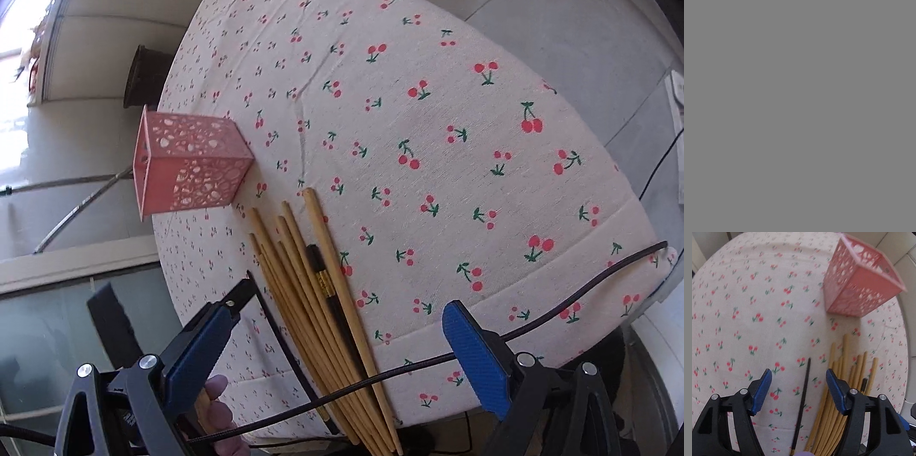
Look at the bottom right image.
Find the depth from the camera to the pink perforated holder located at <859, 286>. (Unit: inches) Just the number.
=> 3.4
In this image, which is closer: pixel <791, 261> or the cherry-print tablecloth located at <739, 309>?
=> cherry-print tablecloth located at <739, 309>
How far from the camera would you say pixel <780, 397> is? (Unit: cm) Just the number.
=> 12.7
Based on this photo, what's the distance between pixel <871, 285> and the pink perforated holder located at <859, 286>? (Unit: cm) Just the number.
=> 1.3
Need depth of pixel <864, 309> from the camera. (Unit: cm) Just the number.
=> 13.2
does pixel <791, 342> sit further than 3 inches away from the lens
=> yes
